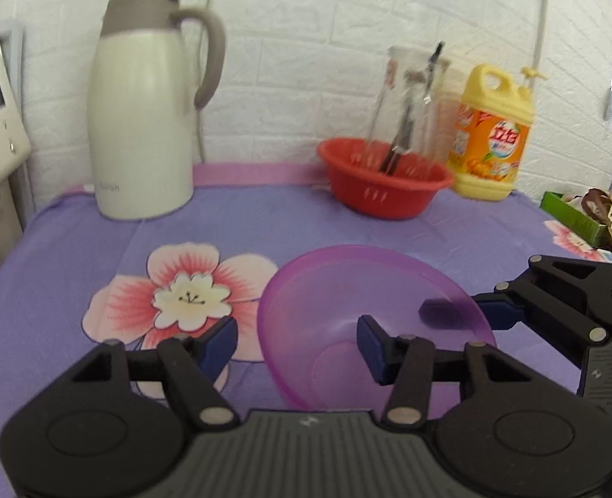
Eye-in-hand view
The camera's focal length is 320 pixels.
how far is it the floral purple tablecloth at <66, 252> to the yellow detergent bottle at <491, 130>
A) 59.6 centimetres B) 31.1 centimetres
A) 59.6 centimetres

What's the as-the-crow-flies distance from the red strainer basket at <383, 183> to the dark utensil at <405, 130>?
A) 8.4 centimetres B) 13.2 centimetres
A) 8.4 centimetres

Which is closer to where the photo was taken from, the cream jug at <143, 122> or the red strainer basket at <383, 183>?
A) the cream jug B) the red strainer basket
A) the cream jug

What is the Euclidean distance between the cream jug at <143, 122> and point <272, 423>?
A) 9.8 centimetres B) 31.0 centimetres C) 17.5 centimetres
B) 31.0 centimetres

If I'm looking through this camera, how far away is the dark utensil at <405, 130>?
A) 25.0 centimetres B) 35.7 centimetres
B) 35.7 centimetres

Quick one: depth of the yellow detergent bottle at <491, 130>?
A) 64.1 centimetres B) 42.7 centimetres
B) 42.7 centimetres

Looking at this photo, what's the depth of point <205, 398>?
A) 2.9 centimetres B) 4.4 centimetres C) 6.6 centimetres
C) 6.6 centimetres

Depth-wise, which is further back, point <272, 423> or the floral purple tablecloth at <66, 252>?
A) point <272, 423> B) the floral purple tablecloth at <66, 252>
B) the floral purple tablecloth at <66, 252>

